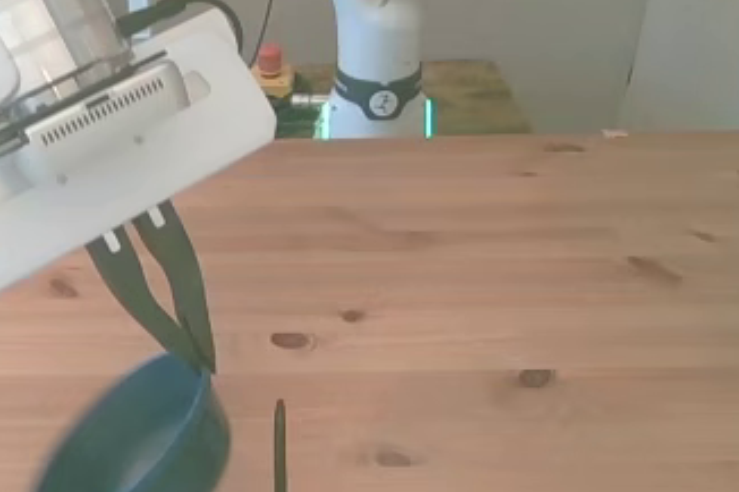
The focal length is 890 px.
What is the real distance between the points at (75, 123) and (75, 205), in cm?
4.1
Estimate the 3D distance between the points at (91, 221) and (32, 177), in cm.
3.7
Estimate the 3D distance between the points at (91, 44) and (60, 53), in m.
0.02
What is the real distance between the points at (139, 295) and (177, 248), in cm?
3.3
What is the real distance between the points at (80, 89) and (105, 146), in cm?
3.4
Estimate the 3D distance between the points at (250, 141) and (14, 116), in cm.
12.6
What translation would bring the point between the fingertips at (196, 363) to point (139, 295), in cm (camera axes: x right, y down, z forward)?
-2.9, -4.1, -2.5
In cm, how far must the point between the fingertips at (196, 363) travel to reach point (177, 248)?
6.9
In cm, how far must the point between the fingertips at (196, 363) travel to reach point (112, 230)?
9.2
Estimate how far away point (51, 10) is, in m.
0.42
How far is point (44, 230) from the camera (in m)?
0.45
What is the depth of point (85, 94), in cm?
45.4
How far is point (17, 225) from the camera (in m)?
0.44
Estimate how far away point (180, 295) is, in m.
0.48
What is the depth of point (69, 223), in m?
0.45
